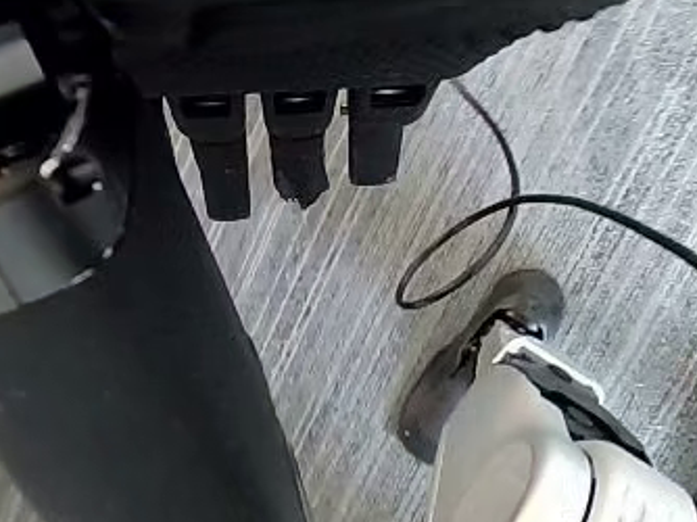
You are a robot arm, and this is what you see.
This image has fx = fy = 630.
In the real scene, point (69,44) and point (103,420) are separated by 4 centimeters, point to point.
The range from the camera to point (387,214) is 59 centimeters.
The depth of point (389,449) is 61 centimeters.
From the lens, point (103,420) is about 7 centimeters away.
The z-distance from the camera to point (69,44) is 6 centimeters.
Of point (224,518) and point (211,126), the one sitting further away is point (211,126).
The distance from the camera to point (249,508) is 9 centimeters.
